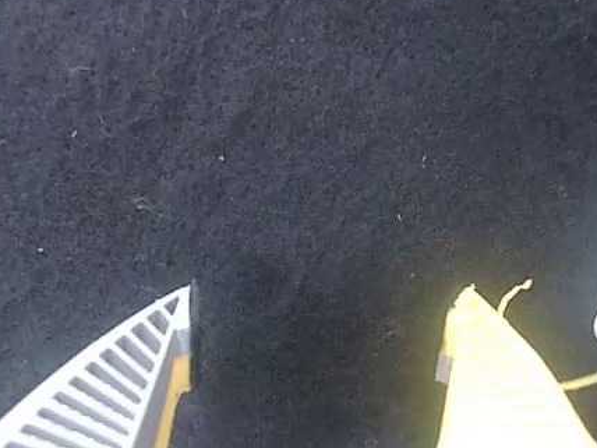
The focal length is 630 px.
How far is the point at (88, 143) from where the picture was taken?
Somewhere near 0.13 m.
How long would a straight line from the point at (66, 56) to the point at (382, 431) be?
The distance is about 0.11 m.
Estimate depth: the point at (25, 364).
Approximately 0.13 m.
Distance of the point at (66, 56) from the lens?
Close to 0.13 m.
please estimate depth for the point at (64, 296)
I'd estimate 0.13 m.
